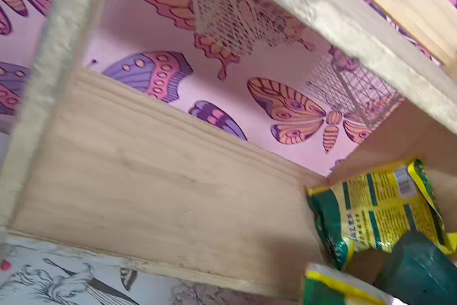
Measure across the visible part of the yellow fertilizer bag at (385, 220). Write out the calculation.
True span: about 13.2 cm
Opposite edges: (322, 239), (436, 205)
Span in pixels = sqrt((436 - 322)^2 + (239 - 205)^2) = 119 px
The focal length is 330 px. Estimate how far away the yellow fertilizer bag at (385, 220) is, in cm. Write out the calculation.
Distance = focal length * true span / span in pixels = 330 * 13.2 / 119 = 36.6 cm
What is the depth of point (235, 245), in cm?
31.0
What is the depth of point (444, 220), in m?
0.36
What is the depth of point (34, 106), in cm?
15.8
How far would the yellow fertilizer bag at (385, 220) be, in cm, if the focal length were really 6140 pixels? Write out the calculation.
Distance = focal length * true span / span in pixels = 6140 * 13.2 / 119 = 681.1 cm
